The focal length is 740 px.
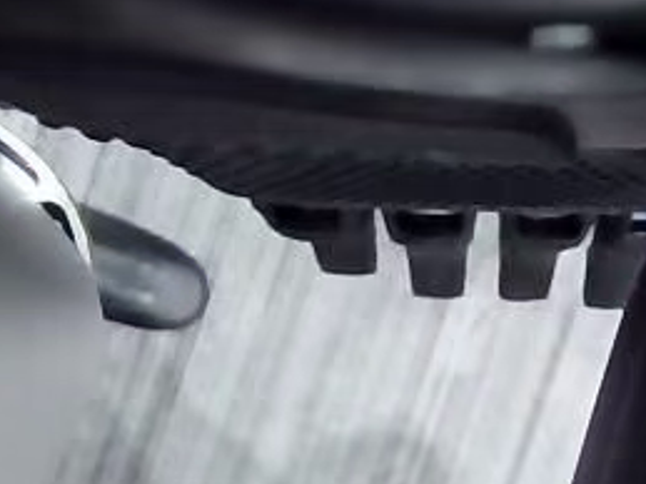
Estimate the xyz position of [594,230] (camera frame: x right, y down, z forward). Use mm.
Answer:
(45, -3, 123)

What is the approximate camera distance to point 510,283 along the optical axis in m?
0.139

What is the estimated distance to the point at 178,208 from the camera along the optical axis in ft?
2.088

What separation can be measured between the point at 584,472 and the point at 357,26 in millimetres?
44

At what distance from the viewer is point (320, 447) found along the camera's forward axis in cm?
62.7

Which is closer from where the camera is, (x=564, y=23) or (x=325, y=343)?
(x=564, y=23)

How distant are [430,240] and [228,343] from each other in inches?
20.32

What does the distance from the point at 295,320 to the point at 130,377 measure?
0.130 metres

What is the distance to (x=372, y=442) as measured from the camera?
628 mm

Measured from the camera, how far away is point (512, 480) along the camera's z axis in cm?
62.7

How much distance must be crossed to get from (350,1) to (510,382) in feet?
2.021

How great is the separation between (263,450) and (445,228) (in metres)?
0.532

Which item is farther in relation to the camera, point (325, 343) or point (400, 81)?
point (325, 343)

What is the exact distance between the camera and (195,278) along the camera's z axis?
62.1 cm

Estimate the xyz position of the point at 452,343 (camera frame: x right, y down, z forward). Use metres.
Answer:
(0.107, 0.083, 0.633)

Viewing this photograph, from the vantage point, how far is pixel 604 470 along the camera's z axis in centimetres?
6.2

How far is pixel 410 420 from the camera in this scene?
0.629 metres

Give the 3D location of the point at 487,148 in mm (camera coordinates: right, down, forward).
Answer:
(14, -8, 64)

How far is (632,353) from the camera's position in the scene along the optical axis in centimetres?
6.3

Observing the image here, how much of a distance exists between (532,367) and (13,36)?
618 millimetres

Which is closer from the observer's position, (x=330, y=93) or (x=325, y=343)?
(x=330, y=93)
